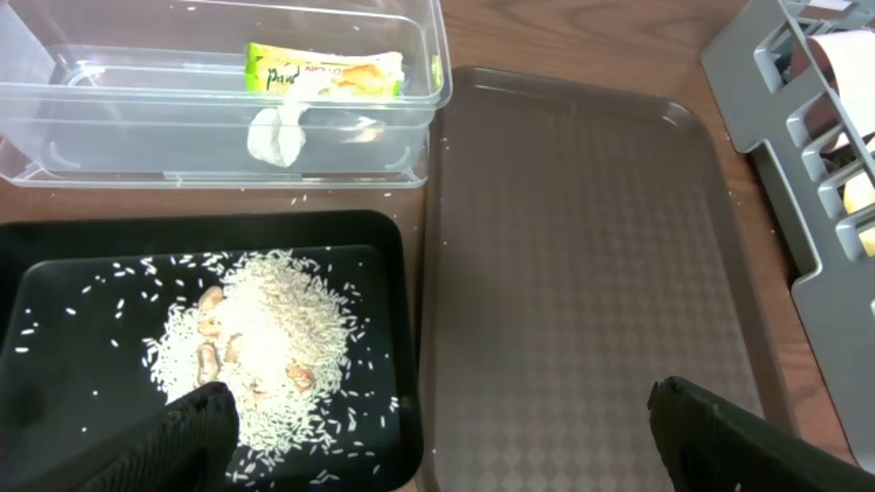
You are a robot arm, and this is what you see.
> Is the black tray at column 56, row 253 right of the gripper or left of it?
The side of the gripper that the black tray at column 56, row 253 is on is the left.
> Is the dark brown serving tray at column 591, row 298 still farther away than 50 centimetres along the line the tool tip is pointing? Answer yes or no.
no
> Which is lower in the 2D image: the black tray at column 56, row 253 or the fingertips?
In the 2D image, the fingertips appear lower than the black tray at column 56, row 253.
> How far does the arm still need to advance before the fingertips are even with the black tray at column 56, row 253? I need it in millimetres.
The along-axis distance from the fingertips to the black tray at column 56, row 253 works out to 202 millimetres.
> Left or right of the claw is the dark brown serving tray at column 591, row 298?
The side of the gripper that the dark brown serving tray at column 591, row 298 is on is the right.
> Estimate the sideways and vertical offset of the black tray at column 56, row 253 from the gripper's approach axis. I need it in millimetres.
In the gripper frame, pointing the fingers straight at the black tray at column 56, row 253 calls for a shift of 268 millimetres to the left and 67 millimetres down.
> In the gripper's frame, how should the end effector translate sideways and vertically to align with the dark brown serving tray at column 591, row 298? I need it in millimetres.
Aligning the claw with the dark brown serving tray at column 591, row 298 in the gripper's frame takes 127 millimetres to the right and 132 millimetres down.
